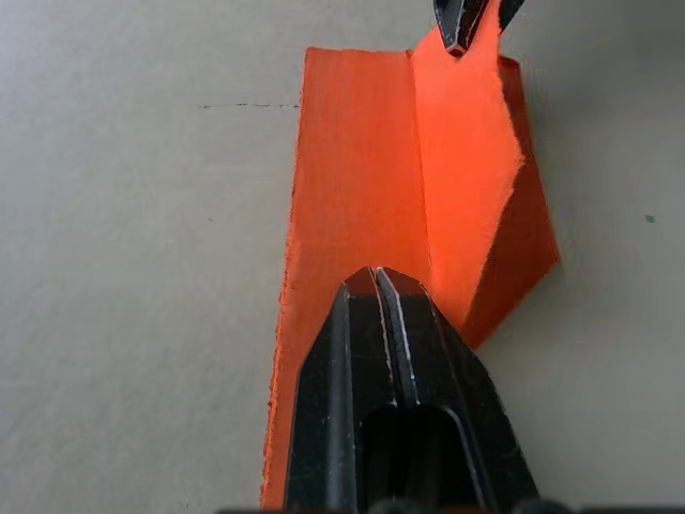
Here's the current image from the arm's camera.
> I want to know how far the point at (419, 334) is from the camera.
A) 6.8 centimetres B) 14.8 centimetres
A)
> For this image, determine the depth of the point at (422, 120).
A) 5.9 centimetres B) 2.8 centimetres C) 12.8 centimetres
C)
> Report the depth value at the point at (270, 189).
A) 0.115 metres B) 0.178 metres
A)
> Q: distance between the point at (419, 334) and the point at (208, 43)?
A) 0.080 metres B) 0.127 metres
B)
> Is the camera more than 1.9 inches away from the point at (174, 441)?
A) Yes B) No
A)
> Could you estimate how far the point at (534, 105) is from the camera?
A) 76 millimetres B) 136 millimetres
B)
